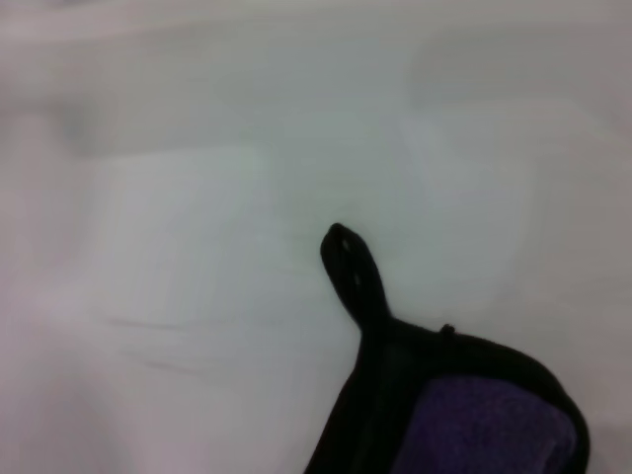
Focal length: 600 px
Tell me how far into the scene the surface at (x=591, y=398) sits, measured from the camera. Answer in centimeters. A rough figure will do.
21 cm

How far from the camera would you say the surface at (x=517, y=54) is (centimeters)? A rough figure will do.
26 cm

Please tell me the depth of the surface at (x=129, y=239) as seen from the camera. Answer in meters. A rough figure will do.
0.26 m

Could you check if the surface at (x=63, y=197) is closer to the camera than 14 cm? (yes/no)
no

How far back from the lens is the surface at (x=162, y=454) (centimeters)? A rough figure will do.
23 cm

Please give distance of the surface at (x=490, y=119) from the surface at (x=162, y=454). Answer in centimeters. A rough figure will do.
19 cm

